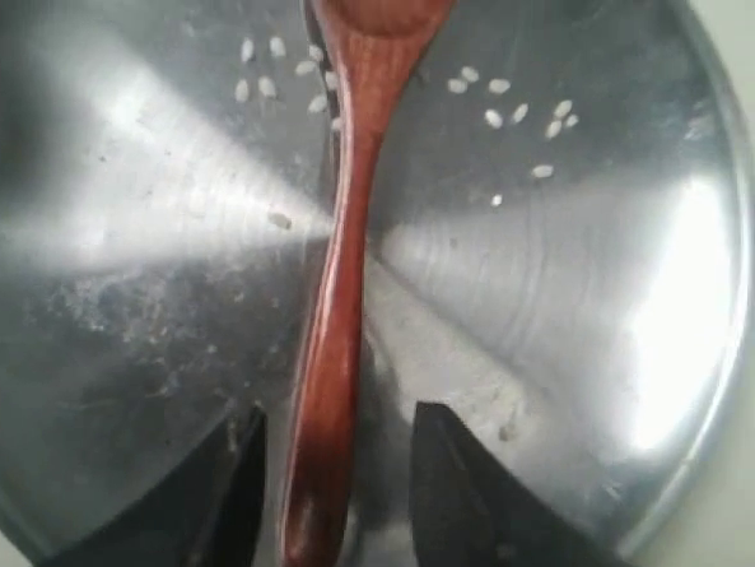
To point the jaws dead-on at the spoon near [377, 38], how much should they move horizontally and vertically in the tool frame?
0.8 cm to the right, 7.3 cm up
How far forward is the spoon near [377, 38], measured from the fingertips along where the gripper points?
4.6 cm
